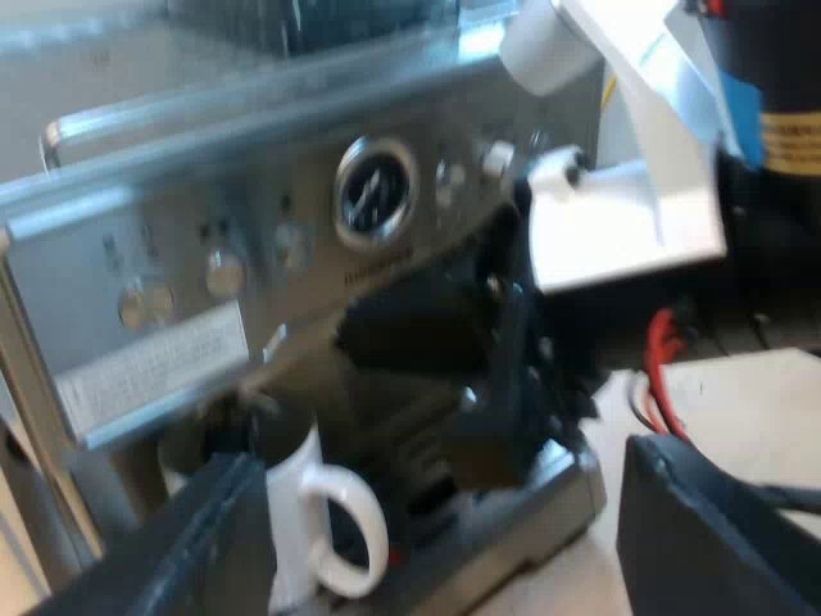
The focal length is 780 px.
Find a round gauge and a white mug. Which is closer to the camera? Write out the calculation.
Round gauge: pixel (377, 176), depth: about 32.0 cm
White mug: pixel (300, 484), depth: about 38.8 cm
Compare the depths: 32.0 < 38.8
Closer: round gauge
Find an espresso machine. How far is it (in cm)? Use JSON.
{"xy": [289, 225], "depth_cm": 29.8}
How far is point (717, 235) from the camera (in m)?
0.194
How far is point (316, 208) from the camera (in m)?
0.304
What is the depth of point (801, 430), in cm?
61.7
